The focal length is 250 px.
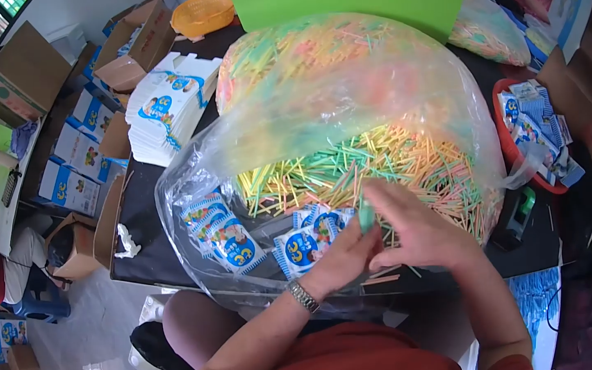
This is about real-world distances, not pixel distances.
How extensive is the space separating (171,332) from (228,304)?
123mm

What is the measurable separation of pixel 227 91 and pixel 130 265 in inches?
16.73

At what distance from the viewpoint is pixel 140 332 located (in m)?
0.52

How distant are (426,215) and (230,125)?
1.062 feet

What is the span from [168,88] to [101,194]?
115.5cm

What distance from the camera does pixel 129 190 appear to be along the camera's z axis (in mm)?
511

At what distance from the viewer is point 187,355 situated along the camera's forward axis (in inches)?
13.49

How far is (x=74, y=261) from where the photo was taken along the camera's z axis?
835 mm

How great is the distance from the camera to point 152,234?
47.0 cm

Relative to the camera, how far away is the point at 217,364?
248 millimetres

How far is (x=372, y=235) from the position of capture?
0.32 meters

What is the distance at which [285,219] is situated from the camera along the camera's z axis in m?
0.45

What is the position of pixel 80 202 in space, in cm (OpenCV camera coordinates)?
(-126.6, 6.5, 107.5)

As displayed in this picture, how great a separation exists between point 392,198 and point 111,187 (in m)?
1.00

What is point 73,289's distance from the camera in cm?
100.7

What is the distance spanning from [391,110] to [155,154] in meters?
0.51

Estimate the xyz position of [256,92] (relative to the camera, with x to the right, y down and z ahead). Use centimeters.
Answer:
(-6.9, -16.7, 42.5)

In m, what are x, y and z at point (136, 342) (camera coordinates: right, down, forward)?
(-0.453, 0.440, 0.503)

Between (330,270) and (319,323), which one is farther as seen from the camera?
(319,323)
